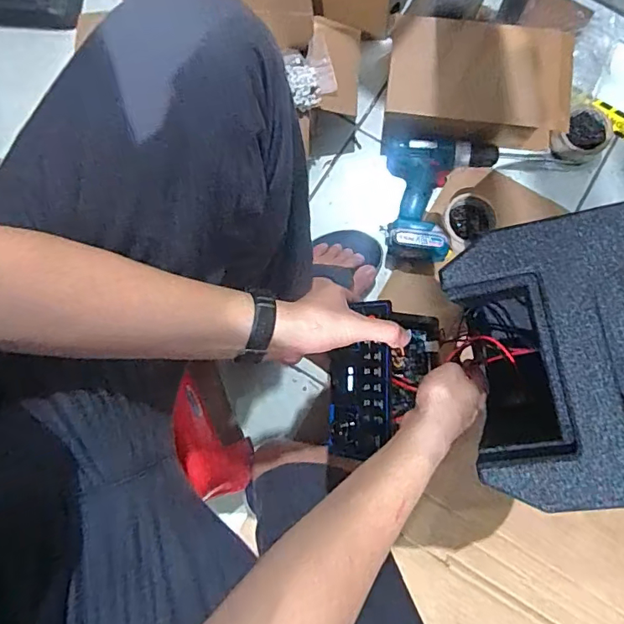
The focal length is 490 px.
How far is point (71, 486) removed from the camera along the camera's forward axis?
416 millimetres

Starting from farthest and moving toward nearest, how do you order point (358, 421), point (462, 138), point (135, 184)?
point (462, 138)
point (358, 421)
point (135, 184)

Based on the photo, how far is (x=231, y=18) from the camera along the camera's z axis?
32.9 cm

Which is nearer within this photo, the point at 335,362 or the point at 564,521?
the point at 335,362

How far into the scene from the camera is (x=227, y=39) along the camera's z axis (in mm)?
327

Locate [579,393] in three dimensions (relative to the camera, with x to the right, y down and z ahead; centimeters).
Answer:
(23.1, 6.9, 40.7)

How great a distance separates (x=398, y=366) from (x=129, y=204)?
34.9 cm

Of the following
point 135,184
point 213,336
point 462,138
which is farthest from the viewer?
point 462,138

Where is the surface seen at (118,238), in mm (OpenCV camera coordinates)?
(-144, -58, 381)

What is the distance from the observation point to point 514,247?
422 mm

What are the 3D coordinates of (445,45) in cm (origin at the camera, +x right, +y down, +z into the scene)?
(21.2, -42.5, 70.4)

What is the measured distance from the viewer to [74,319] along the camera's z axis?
1.165 feet

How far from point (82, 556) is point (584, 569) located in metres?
0.68

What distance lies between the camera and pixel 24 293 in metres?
0.34

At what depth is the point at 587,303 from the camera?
1.324 feet

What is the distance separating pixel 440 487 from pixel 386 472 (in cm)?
41.2

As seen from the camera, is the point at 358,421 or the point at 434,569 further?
the point at 434,569

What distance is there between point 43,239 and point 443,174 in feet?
2.02

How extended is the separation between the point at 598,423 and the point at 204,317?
33.5 centimetres

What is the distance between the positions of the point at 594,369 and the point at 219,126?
1.201 feet

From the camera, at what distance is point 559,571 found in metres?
0.73

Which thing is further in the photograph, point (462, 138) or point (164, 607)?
point (462, 138)

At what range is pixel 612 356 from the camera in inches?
15.76
